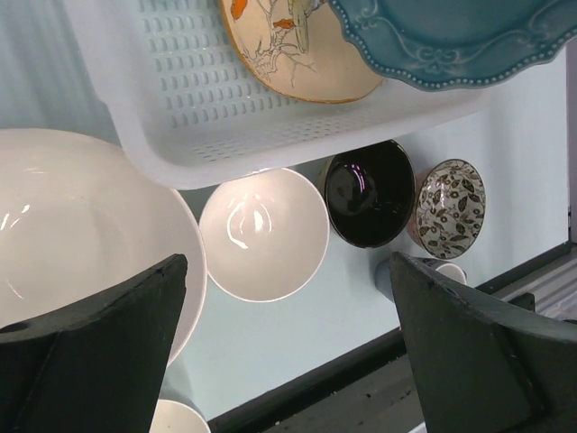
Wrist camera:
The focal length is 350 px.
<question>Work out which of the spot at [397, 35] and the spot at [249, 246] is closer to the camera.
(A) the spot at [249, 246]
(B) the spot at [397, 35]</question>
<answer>(B)</answer>
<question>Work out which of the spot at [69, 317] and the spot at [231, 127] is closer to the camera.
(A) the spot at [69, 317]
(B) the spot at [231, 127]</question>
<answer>(A)</answer>
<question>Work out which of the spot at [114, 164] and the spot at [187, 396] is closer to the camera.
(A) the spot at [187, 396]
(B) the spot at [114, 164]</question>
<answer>(B)</answer>
